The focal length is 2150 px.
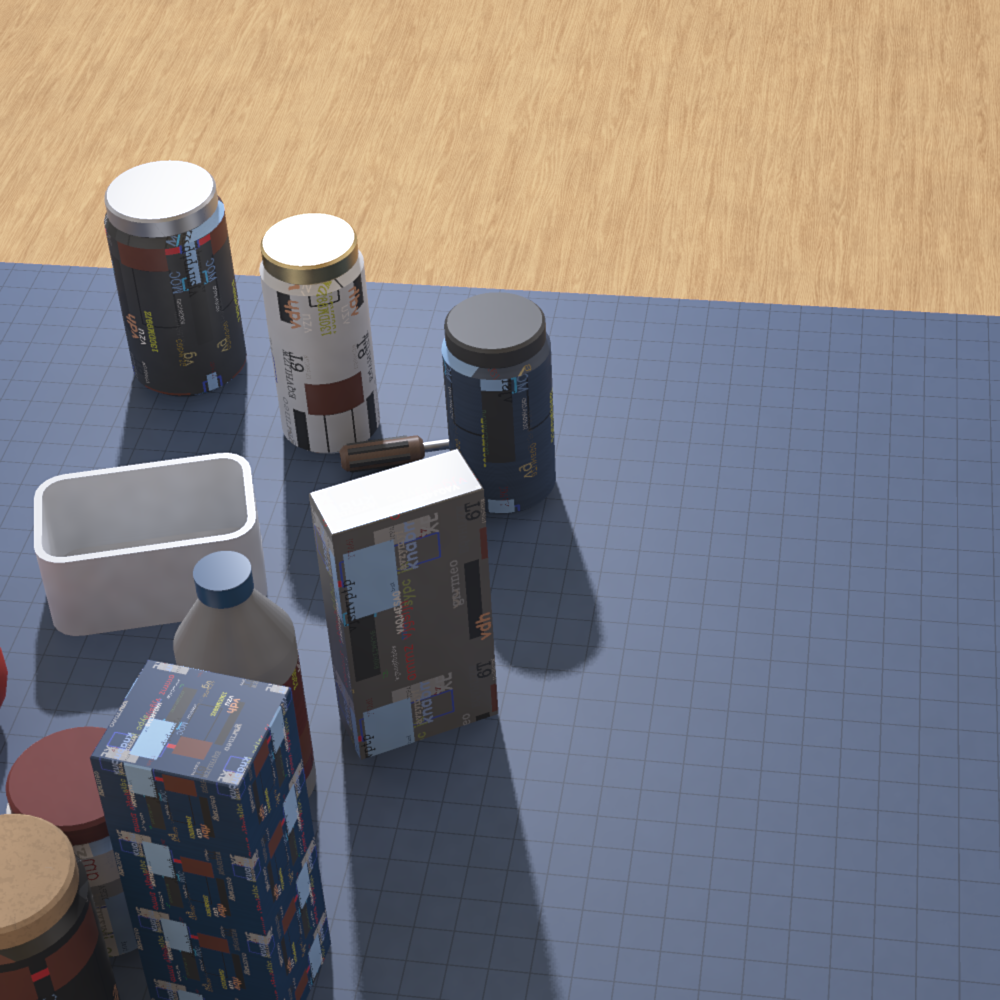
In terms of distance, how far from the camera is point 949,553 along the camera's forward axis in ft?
4.366

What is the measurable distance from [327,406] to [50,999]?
0.490 m

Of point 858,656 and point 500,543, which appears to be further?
point 500,543

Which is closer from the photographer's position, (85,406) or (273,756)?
(273,756)

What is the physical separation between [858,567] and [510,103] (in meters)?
1.901

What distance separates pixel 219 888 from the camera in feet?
3.311

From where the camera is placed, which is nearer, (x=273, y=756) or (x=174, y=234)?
(x=273, y=756)

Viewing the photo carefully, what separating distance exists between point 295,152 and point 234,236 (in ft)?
0.709

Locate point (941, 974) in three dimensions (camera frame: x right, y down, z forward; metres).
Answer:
(0.225, 0.241, 1.095)

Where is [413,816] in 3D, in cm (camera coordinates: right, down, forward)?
(-4.8, 17.5, 119.0)

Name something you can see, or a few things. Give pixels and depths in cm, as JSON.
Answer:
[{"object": "bin", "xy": [138, 521], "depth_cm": 136.0}, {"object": "jar", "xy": [319, 332], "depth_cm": 135.8}]

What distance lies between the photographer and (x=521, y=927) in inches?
44.48

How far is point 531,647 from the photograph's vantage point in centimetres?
128.6

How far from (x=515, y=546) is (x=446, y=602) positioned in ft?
0.614

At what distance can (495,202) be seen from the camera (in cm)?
291.9

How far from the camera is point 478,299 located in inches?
52.28

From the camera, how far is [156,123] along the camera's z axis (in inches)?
122.65

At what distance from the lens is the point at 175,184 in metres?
1.417
